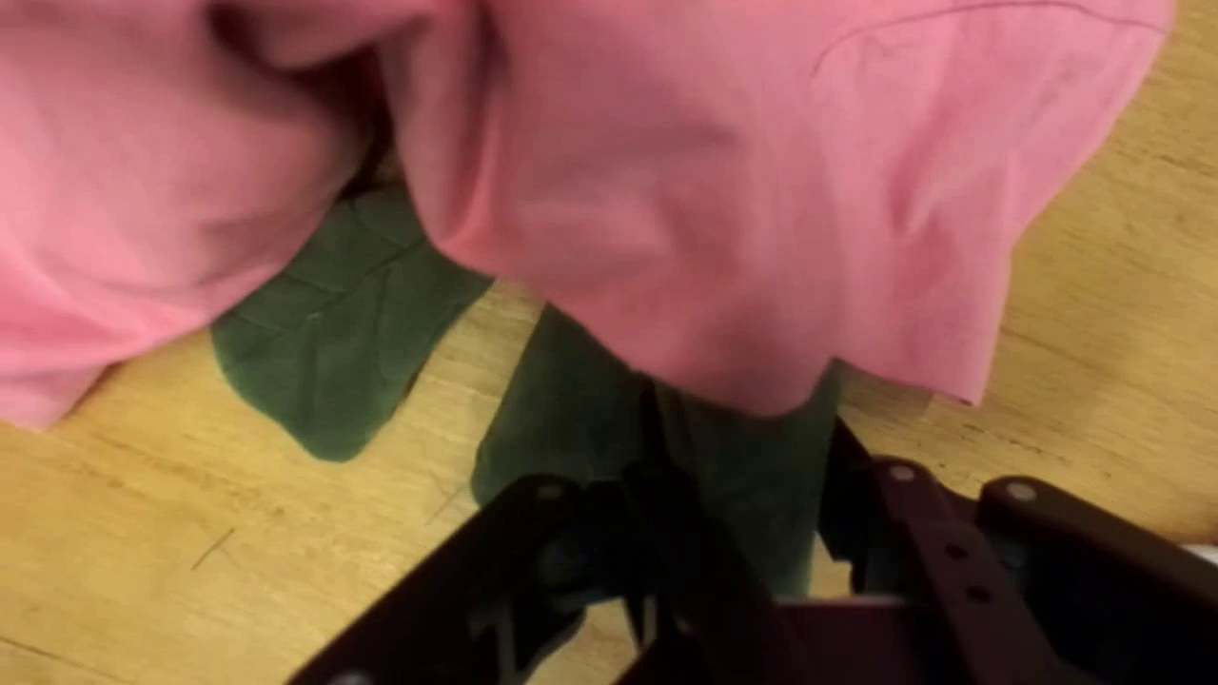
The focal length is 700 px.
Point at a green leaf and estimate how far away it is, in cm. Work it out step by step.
Location: (327, 339)
Endpoints: (292, 261), (411, 384)
Size in pixels = √((411 - 292)² + (384 - 261)²) = 171 px
Actual size ≈ 3.7 cm
Depth = focal length × actual size / size in pixels = 700 × 3.7 / 171 = 15.1 cm
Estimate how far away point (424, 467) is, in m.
0.181
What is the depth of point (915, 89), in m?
0.138
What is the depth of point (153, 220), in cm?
11.2
